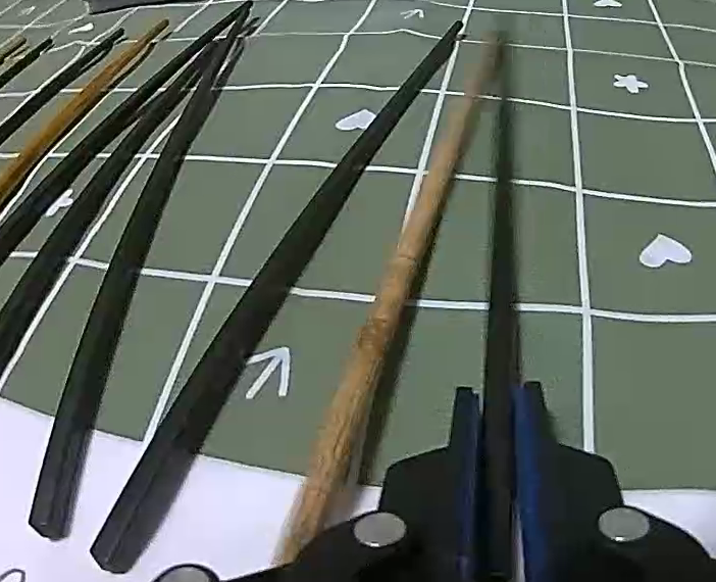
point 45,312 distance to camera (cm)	16
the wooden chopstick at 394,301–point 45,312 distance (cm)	10
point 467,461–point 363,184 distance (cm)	11
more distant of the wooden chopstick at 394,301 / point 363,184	point 363,184
